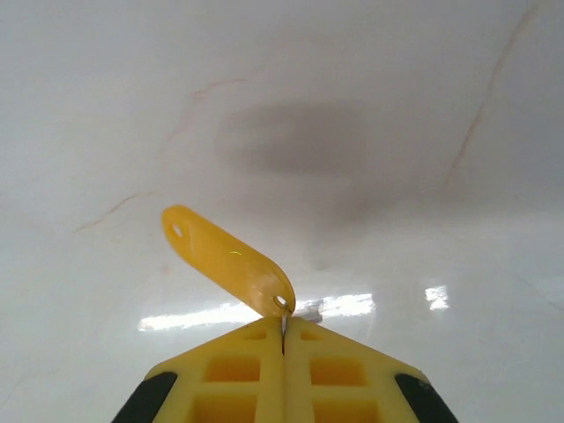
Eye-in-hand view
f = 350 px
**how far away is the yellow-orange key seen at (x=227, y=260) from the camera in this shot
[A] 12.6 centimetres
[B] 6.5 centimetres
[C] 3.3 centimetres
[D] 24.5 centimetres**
[A]

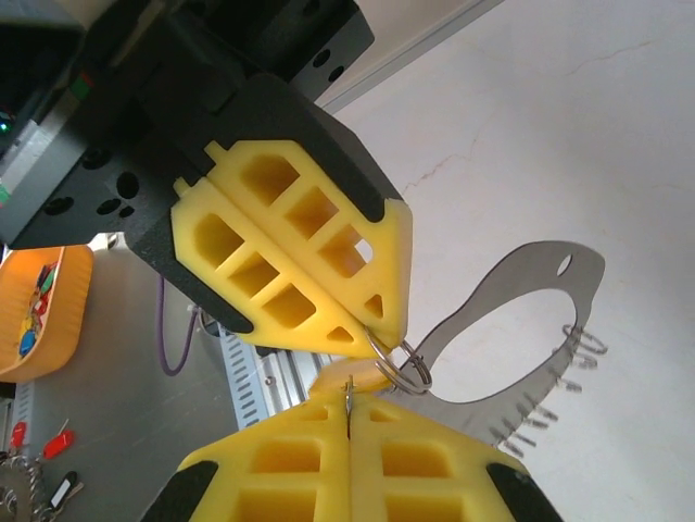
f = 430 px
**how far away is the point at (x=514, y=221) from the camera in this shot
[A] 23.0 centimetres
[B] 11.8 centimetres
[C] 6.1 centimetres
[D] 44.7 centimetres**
[D]

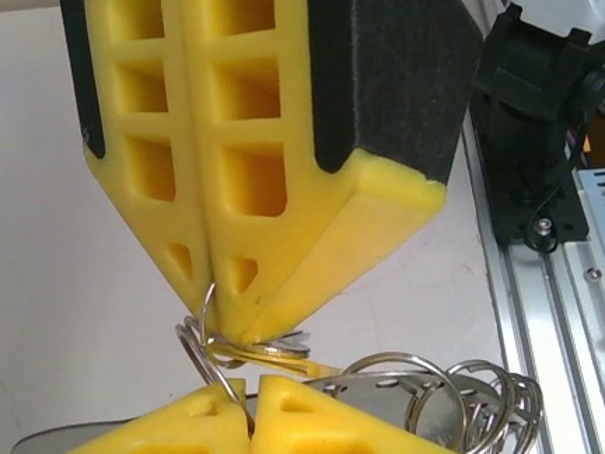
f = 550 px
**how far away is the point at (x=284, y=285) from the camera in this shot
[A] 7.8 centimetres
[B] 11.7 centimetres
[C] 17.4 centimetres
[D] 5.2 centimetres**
[A]

